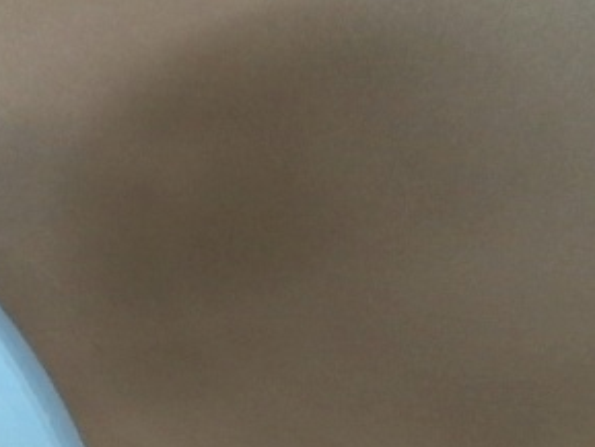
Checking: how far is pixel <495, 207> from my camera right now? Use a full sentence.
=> Seen from the camera, pixel <495, 207> lies at a depth of 0.324 meters.
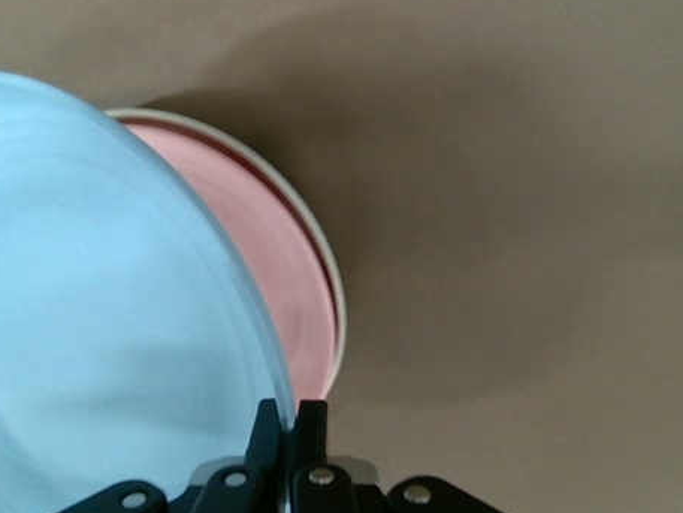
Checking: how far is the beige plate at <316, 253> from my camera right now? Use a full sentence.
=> Seen from the camera, the beige plate at <316, 253> lies at a depth of 0.264 meters.
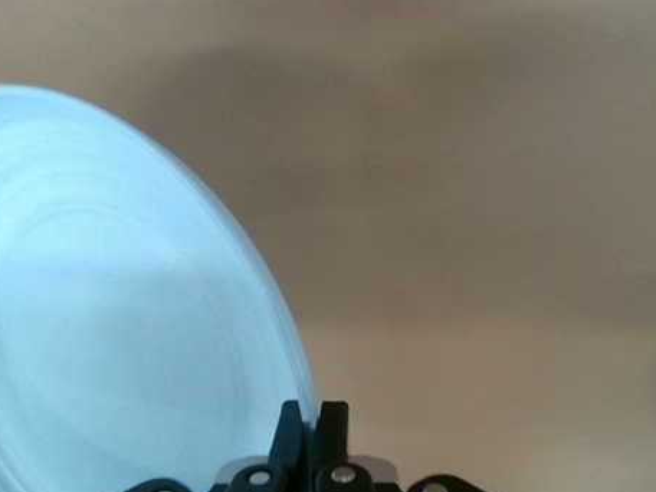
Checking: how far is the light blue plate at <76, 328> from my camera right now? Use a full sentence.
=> Seen from the camera, the light blue plate at <76, 328> lies at a depth of 0.205 meters.
